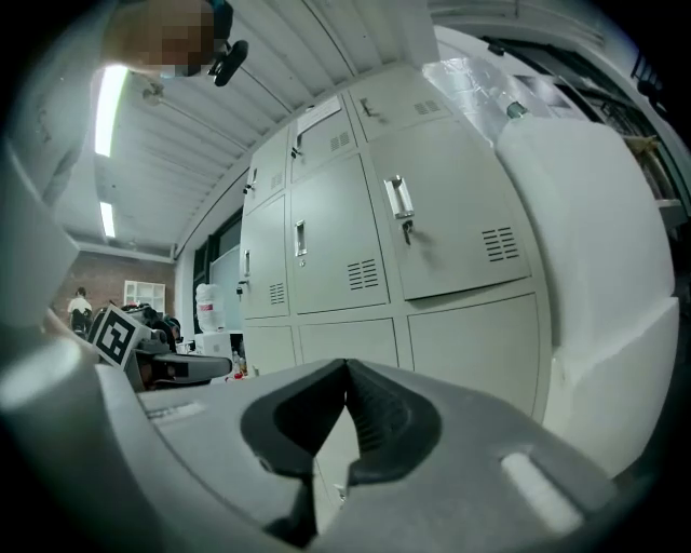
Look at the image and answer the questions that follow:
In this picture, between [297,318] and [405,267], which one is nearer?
[405,267]

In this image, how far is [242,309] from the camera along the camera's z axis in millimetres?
585

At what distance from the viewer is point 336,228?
0.415 meters

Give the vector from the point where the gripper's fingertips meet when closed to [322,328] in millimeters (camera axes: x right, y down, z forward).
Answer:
(-57, 79, 299)

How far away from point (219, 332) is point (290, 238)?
1493 millimetres

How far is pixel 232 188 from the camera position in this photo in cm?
181.3

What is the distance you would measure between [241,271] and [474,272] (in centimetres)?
76.7

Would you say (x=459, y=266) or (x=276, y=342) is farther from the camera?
(x=276, y=342)

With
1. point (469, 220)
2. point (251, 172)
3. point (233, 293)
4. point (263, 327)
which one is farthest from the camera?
point (233, 293)

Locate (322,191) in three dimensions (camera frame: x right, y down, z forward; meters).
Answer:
(-0.075, -0.256, 0.452)

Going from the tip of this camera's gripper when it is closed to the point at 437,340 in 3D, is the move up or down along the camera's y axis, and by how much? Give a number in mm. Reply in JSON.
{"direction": "down", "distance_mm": 71}

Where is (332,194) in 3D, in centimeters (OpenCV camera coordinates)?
(-4.4, -23.4, 43.4)

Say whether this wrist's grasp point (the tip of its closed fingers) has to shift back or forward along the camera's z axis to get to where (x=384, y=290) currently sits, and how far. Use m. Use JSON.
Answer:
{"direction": "forward", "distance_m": 0.236}

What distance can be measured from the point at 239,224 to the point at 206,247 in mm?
1105

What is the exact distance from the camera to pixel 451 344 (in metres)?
0.271

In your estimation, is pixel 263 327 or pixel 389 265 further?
pixel 263 327

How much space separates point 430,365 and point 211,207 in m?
3.197

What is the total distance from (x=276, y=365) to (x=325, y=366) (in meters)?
0.488

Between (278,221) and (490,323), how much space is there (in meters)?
0.651

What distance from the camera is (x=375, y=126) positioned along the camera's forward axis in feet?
1.288

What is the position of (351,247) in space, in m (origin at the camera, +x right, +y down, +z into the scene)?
(0.010, -0.071, 0.390)

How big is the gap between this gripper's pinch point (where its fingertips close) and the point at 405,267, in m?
0.249

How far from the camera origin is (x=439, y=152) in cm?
30.3

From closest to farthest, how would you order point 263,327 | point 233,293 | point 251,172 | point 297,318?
point 297,318 < point 263,327 < point 251,172 < point 233,293

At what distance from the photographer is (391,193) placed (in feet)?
1.107

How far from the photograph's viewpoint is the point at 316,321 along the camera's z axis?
0.415m

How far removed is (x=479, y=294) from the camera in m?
0.257
